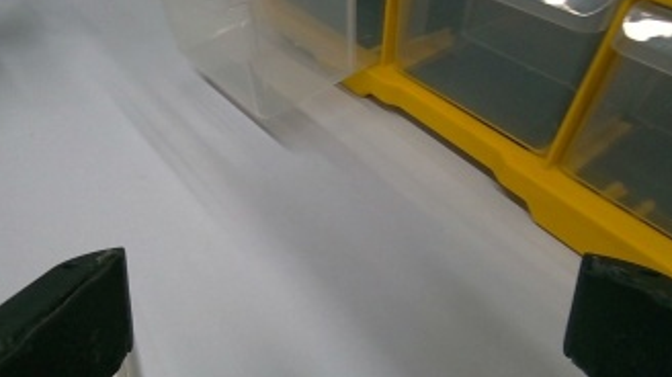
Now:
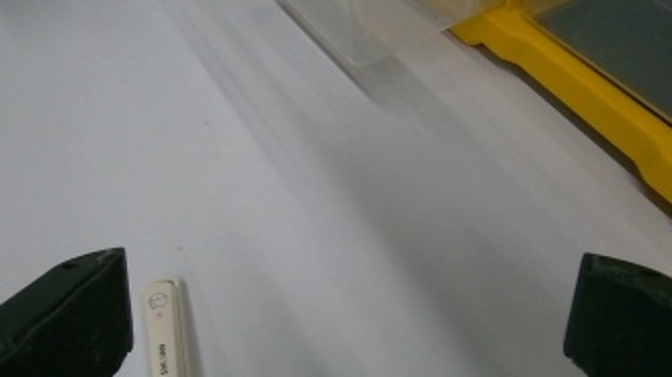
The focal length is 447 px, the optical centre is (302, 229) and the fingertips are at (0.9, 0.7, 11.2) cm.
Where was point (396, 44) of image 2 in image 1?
[297, 97]
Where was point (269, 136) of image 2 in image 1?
[197, 182]
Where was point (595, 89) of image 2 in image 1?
[454, 118]
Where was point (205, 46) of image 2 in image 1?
[140, 115]
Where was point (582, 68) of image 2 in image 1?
[445, 104]
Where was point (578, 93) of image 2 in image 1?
[444, 123]
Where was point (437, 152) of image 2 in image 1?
[339, 181]
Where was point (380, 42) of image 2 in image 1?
[282, 95]
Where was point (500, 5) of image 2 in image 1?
[377, 62]
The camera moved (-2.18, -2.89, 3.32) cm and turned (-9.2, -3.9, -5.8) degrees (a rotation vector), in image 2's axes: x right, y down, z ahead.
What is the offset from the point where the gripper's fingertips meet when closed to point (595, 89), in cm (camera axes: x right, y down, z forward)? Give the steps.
Same point in image 1: (454, 118)
Lens distortion: small
Corrected for the turn = (454, 118) rotated by (9.2, 3.9, 5.8) degrees = (513, 53)
Disparity in x = 513 - 595 = -82 px
Pixels from centre = 513 - 302 = 211 px
Depth = (focal length * move right - pixels from centre * move ahead) / disparity = (447 * (-2.18) - 211 * 3.32) / (-82) = (-974.46 - 700.52) / (-82) = -1674.98 / (-82) = 20.4 cm
Right of the camera: about 13.5 cm
Down from the camera: about -6.5 cm
Offset = (right, down, depth) - fingertips = (13.5, -6.5, 20.4) - (0.9, 0.7, 11.2) = (12.6, -7.2, 9.2) cm
Is that point where the fingertips would close? no
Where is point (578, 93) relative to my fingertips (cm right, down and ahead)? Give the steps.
Same point in image 1: (444, 123)
Lens distortion: small
Corrected for the turn = (444, 123) rotated by (9.2, 3.9, 5.8) degrees = (501, 58)
Disparity in x = 501 - 578 = -77 px
Pixels from centre = 501 - 302 = 199 px
Depth = (focal length * move right - pixels from centre * move ahead) / disparity = (447 * (-2.18) - 199 * 3.32) / (-77) = (-974.46 - 660.68) / (-77) = -1635.14 / (-77) = 21.2 cm
Right of the camera: about 13.2 cm
Down from the camera: about -6.6 cm
Offset = (right, down, depth) - fingertips = (13.2, -6.6, 21.2) - (0.9, 0.7, 11.2) = (12.3, -7.3, 10.0) cm
Is that point where the fingertips would close? no
